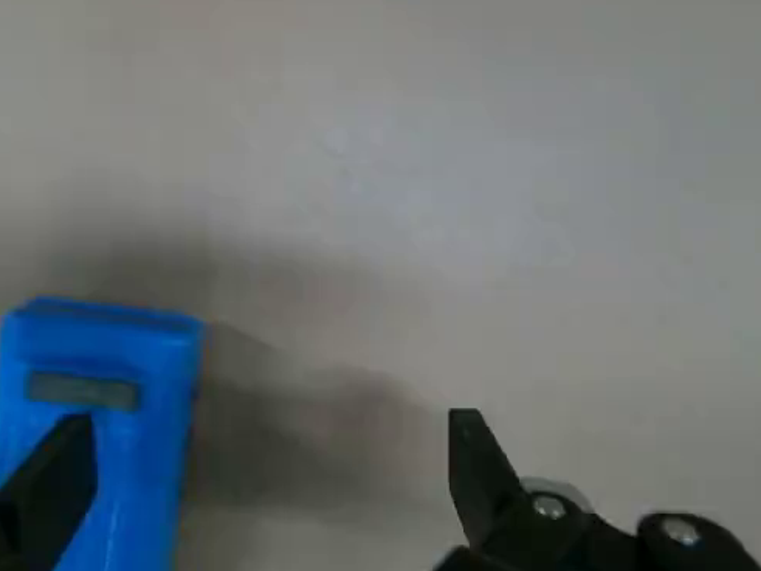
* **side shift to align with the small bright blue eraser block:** left 4.3 cm
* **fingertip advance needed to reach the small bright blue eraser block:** 0.8 cm
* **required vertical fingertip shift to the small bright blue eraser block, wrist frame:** up 1.0 cm
